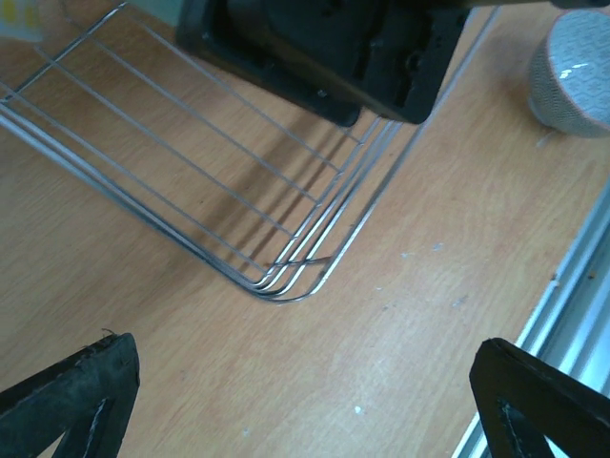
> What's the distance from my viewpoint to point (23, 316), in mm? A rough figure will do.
224
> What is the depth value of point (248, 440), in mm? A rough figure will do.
234
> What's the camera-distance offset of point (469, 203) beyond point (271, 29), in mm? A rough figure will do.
237
